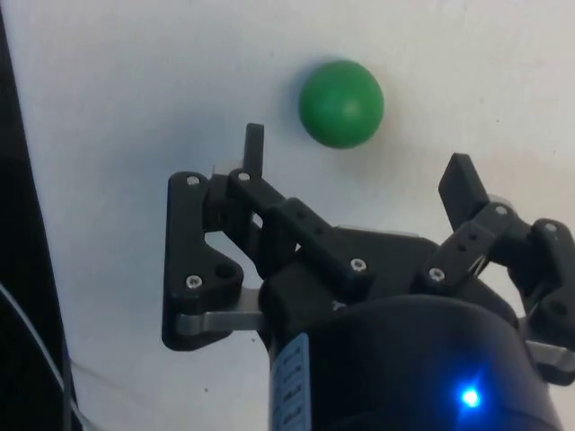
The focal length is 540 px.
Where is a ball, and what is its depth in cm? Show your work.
Pixel: (341, 102)
Endpoints: (310, 74), (372, 136)
Apparent size = sqrt((372 - 310)^2 + (136 - 74)^2) = 88 px
Actual size ≈ 4.4 cm
Depth = focal length * actual size / apparent size = 540 * 4.4 / 88 = 27.0 cm
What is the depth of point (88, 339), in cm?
45.4
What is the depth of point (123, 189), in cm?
35.1
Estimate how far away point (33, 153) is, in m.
0.339
